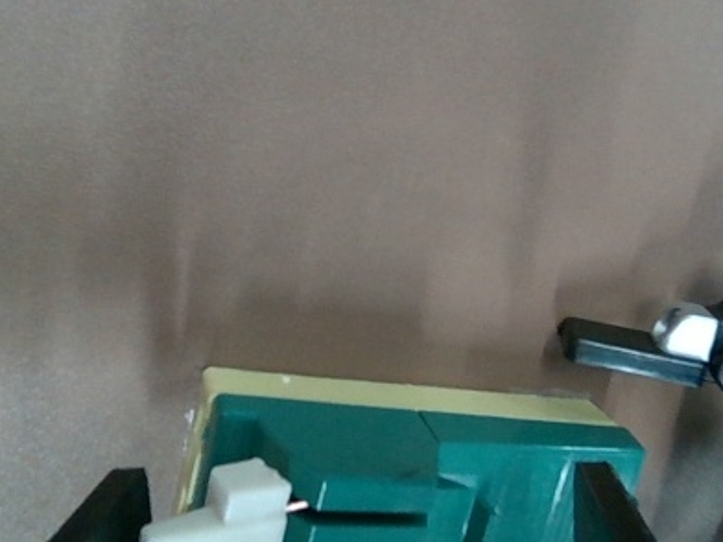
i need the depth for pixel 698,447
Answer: 9.8 in
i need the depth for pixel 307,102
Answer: 6.8 in
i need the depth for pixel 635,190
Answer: 8.2 in
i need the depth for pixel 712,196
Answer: 8.6 in
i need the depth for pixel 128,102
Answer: 6.4 in
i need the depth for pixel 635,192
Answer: 8.2 in
